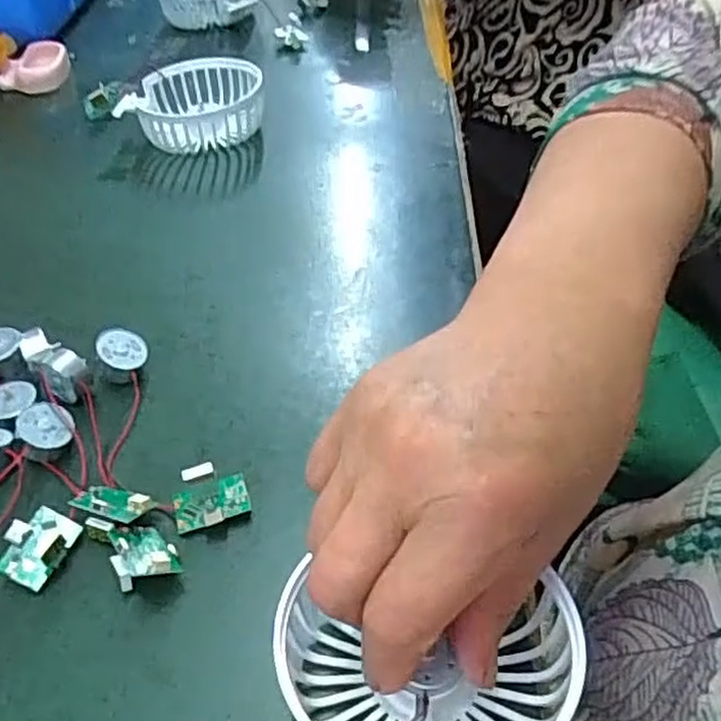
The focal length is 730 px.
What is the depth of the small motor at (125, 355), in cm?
35.5
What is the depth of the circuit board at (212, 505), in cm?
29.8
